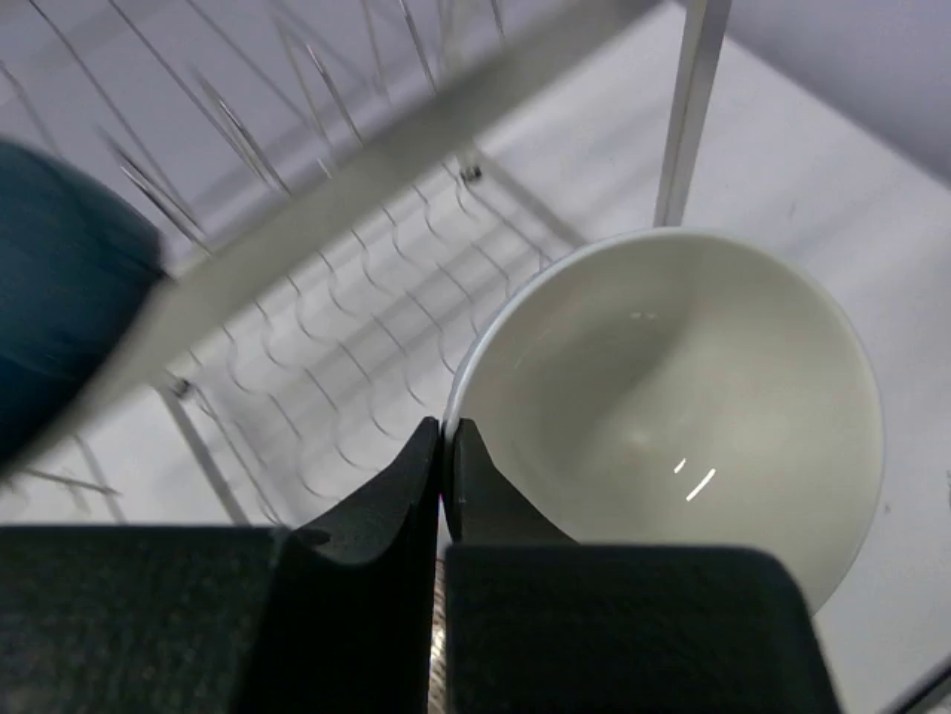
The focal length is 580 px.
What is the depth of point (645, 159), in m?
0.604
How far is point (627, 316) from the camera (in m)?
0.169
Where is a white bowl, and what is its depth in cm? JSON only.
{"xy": [672, 390], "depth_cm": 18.2}
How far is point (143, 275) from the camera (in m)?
0.169
